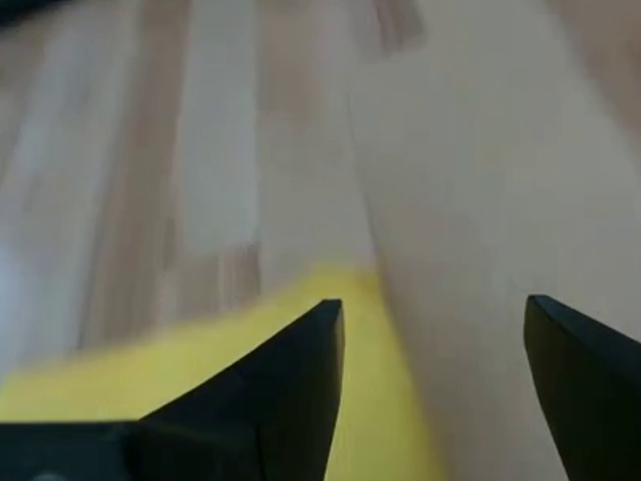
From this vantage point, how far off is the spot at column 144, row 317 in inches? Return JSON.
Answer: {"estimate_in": 7.8}
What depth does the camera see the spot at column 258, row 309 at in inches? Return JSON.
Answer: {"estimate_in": 7.1}
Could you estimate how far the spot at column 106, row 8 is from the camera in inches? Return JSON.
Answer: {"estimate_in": 14.4}
